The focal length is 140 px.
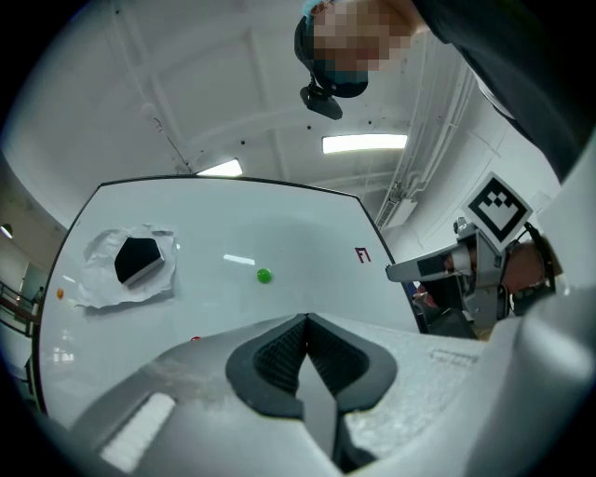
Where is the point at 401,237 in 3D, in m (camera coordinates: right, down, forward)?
(2.867, -0.110, 3.528)

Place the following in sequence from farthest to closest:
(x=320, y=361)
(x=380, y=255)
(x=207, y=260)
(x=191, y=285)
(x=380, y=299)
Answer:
(x=380, y=255)
(x=380, y=299)
(x=207, y=260)
(x=191, y=285)
(x=320, y=361)

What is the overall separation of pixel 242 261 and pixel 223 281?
6.2 cm

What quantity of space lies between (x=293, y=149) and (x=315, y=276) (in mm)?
2479

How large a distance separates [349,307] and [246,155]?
266.6cm

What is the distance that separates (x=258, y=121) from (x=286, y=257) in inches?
94.03

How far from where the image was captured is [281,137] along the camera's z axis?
1.974 m

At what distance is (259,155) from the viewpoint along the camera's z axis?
216.6cm

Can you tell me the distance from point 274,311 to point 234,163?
1.703m

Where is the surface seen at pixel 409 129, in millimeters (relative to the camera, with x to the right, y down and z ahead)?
(1549, -1598, 1404)

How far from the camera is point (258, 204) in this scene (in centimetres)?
42.3

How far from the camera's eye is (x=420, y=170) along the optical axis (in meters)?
2.044

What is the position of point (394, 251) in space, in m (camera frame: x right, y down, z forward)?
(2.830, 0.310, 3.834)

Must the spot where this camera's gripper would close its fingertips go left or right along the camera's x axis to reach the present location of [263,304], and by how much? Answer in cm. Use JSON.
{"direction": "left", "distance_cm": 8.6}

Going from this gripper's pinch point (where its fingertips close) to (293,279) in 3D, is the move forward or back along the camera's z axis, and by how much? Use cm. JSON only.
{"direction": "forward", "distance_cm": 21.0}

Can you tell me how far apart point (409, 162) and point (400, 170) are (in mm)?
229

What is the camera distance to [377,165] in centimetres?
250.4

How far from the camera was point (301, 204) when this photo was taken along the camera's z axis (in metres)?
0.487

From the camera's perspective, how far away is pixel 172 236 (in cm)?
27.1

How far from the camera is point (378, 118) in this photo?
1.767 m

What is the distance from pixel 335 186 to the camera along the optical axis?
8.978ft

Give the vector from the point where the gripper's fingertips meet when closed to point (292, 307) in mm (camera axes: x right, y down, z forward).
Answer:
(-26, 89, 171)

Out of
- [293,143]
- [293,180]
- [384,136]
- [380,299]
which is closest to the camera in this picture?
[380,299]

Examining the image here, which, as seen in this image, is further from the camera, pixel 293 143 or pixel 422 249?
pixel 422 249

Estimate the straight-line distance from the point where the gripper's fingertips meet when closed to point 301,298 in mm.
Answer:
203

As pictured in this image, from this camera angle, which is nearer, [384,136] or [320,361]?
[320,361]

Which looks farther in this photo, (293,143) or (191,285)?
(293,143)
